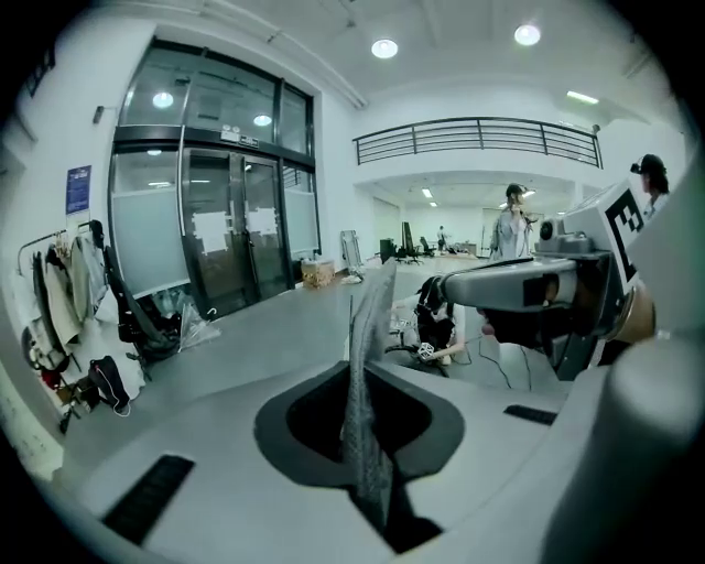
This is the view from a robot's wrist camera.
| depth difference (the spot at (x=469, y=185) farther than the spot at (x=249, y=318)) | 1.61 metres |
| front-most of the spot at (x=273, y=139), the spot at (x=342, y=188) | The spot at (x=273, y=139) |
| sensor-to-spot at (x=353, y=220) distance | 4.32 metres |
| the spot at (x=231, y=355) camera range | 1.44 metres |
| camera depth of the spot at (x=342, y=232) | 3.98 metres |
